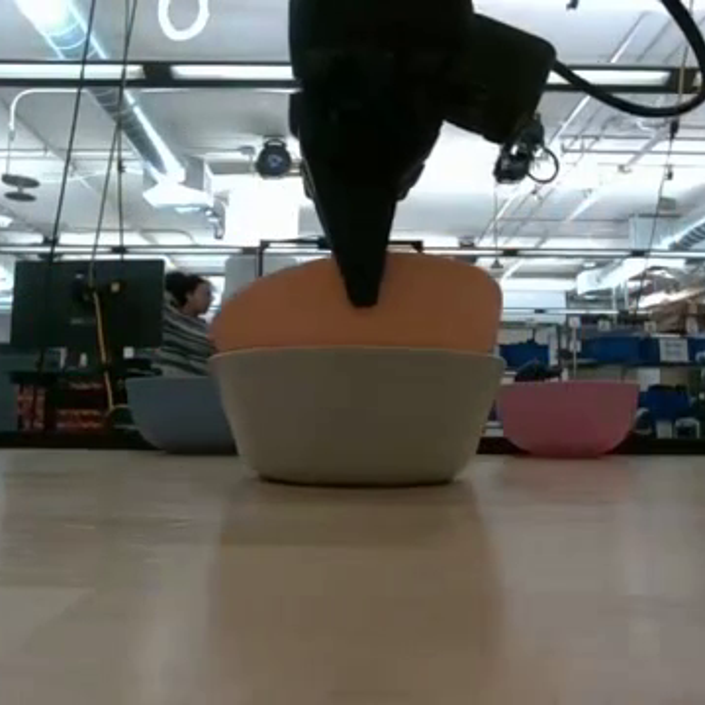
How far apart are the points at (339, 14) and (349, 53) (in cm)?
7.0
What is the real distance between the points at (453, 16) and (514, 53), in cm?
8.4
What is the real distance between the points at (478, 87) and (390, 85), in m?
0.041
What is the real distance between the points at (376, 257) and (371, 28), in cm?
10.1
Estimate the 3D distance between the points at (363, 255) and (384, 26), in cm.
10.1
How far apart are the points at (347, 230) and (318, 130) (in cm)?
4.4
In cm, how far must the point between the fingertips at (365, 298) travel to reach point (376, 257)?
2.1
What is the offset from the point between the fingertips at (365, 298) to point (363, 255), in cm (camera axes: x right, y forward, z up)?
-0.1, -1.1, 1.8
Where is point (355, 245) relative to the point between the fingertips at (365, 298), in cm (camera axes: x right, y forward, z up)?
-0.5, -1.2, 2.2
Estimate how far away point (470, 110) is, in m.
0.309
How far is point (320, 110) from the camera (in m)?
0.311
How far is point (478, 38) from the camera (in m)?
0.278
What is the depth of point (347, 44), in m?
0.208
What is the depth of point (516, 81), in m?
0.278
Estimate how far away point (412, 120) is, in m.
0.262
